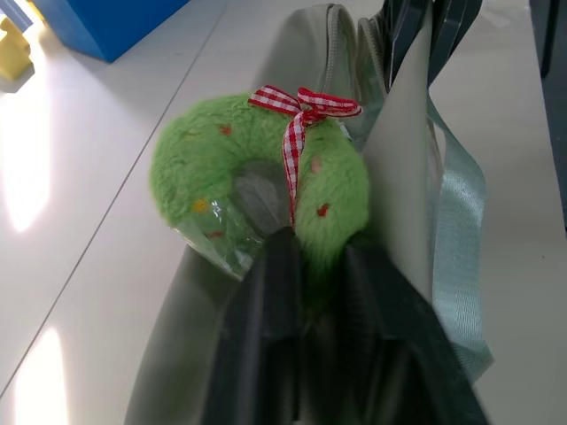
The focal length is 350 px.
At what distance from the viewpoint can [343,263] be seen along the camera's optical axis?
80 millimetres

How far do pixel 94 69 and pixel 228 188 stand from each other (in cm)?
53.8

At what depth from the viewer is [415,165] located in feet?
0.321

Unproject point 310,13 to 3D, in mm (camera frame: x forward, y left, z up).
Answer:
(166, -13, 95)

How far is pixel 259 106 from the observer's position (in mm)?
99

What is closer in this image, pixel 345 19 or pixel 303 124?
pixel 303 124

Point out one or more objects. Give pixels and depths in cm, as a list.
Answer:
- red-and-white checked bow [301,110]: 9.4 cm

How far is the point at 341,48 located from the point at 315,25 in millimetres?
20

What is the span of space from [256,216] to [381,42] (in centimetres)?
10.0

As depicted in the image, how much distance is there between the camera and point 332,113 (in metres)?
0.092

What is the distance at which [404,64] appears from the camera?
121 millimetres

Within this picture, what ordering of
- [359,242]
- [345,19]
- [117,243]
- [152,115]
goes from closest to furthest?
[359,242], [345,19], [117,243], [152,115]

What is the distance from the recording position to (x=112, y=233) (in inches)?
12.99

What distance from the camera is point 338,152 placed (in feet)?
0.287

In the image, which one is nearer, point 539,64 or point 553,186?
point 553,186

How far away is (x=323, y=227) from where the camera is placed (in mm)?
82

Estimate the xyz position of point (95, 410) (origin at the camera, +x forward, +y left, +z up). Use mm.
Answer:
(245, 134, -140)

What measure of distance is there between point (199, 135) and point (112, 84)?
1.533 ft
